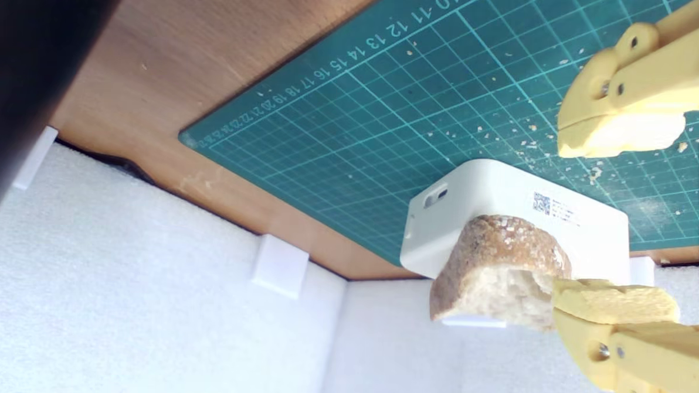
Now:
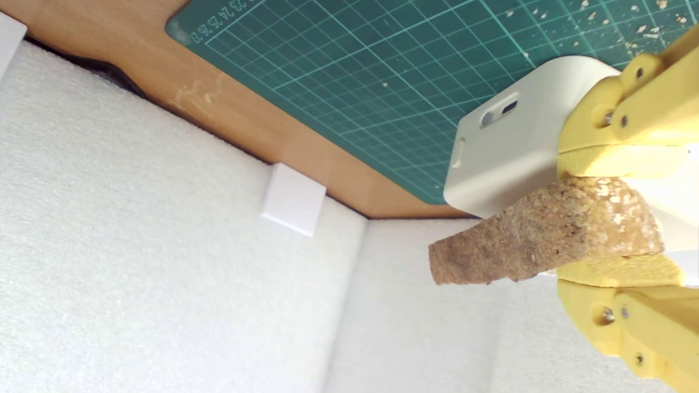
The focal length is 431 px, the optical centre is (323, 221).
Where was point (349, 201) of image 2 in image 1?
[330, 265]
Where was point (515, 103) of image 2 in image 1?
[446, 191]
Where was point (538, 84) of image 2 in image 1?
[460, 177]
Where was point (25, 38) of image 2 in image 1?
[56, 141]
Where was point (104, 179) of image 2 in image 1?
[116, 254]
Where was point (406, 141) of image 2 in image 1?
[371, 216]
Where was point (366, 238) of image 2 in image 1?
[346, 297]
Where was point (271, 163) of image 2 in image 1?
[260, 234]
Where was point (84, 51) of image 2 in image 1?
[105, 150]
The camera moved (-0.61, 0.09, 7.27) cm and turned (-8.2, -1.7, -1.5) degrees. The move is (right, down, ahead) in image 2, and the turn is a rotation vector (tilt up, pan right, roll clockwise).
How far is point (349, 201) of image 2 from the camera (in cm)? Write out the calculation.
In image 1: (330, 265)
Lens distortion: small
Corrected for the turn = (330, 265) rotated by (8.2, 1.7, 1.5) degrees = (342, 204)
Shift in x = 342 - 349 = -7 px, too small to triangulate
Depth ~ 55.8 cm
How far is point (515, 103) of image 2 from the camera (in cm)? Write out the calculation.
In image 1: (446, 191)
Lens distortion: small
Corrected for the turn = (446, 191) rotated by (8.2, 1.7, 1.5) degrees = (464, 131)
Shift in x = 464 - 515 = -51 px
Pixels from centre = 464 - 323 = 141 px
Depth = (focal length * move right - pixels from centre * move ahead) / shift = (431 * (-0.61) - 141 * 7.27) / (-51) = (-262.91 - 1025.07) / (-51) = -1287.98 / (-51) = 25.3 cm
